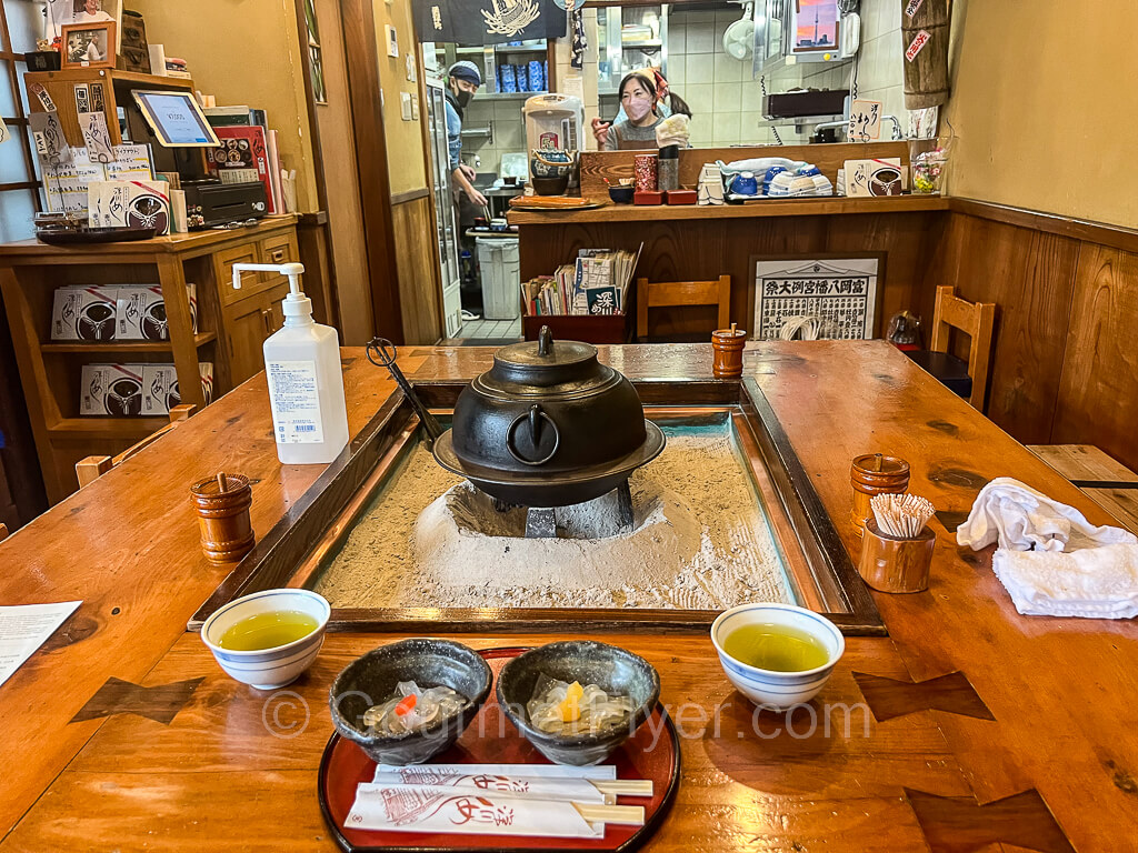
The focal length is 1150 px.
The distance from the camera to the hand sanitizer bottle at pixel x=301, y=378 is 1.42 m.
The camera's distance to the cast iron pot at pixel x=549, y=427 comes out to 1.36 m.
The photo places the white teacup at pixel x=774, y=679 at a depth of 0.94 m.
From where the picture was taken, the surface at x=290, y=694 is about 1.02 m away.
